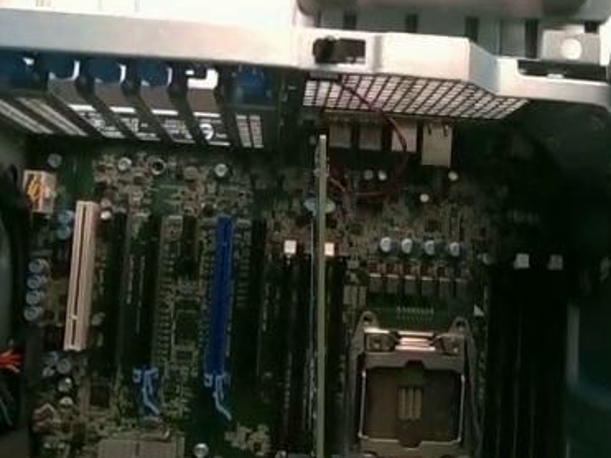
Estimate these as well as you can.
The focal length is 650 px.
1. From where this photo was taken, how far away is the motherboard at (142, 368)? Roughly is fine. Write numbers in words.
thirty-seven centimetres
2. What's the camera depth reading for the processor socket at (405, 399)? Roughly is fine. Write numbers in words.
thirty-eight centimetres
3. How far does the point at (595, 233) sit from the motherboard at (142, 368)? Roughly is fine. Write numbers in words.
twenty-seven centimetres
